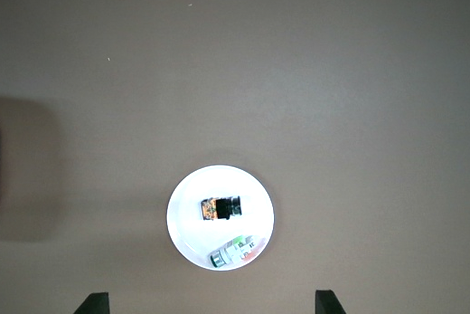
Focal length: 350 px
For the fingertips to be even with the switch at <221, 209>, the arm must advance 42.0 cm.
